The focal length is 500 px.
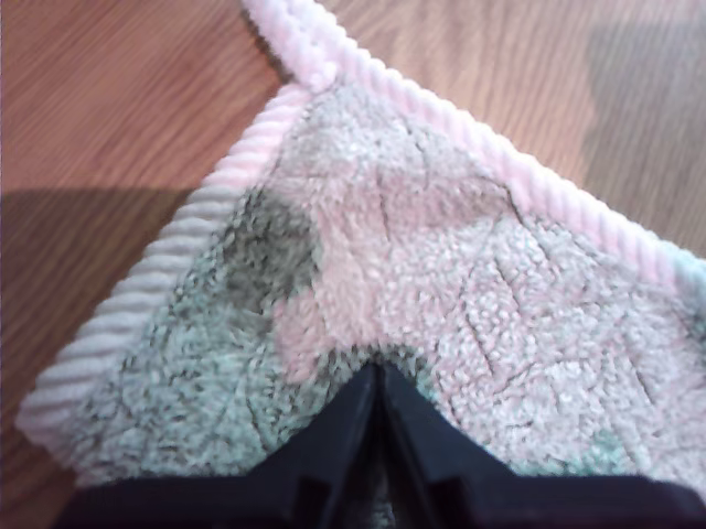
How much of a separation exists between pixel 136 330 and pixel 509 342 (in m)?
0.097

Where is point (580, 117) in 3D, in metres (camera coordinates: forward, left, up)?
(0.167, -0.073, 0.051)

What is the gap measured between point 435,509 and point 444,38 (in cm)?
15.1

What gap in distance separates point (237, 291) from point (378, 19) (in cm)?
10.5

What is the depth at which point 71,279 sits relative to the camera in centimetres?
13.3

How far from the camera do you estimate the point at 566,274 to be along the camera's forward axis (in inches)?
5.53

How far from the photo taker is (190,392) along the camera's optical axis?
4.82 inches

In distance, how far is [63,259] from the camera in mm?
134

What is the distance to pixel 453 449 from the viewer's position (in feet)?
0.285

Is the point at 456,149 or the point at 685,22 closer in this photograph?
the point at 456,149

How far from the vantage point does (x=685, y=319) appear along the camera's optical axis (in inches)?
5.55

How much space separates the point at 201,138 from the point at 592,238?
118 millimetres

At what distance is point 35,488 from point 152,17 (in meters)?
0.138

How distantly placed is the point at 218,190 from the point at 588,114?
12.3cm

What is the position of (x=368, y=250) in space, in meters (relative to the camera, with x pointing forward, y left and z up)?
(0.137, -0.002, 0.005)

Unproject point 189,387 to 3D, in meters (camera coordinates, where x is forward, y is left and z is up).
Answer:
(0.123, 0.042, -0.029)

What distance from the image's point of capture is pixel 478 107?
0.537 ft

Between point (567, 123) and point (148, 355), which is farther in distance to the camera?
point (567, 123)

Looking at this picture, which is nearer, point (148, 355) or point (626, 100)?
point (148, 355)

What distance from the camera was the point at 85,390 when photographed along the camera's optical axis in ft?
0.386

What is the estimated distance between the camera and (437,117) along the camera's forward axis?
14.6 centimetres
